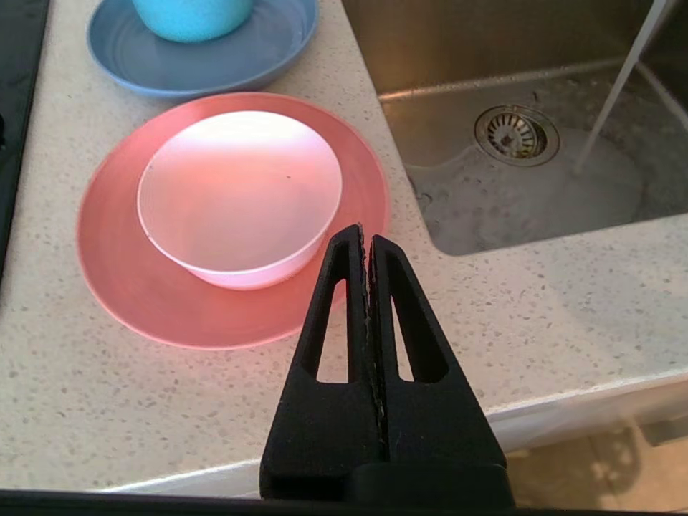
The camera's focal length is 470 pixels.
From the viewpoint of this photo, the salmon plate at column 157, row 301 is 28.0 centimetres away.
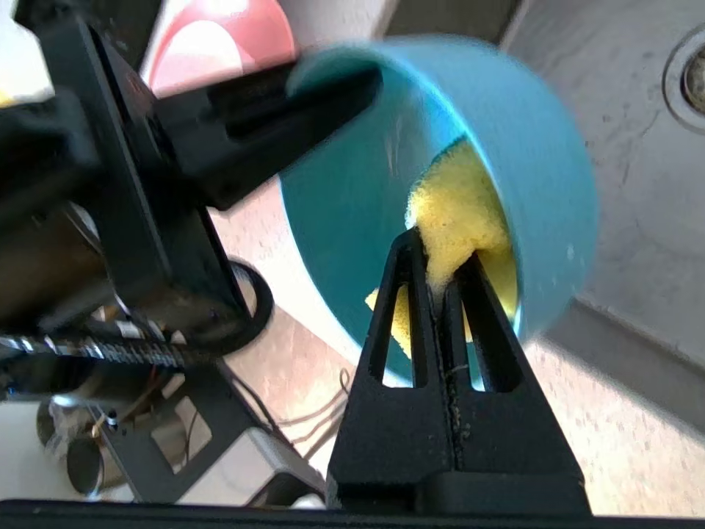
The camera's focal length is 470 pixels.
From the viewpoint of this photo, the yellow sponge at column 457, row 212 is 11.5 centimetres away.
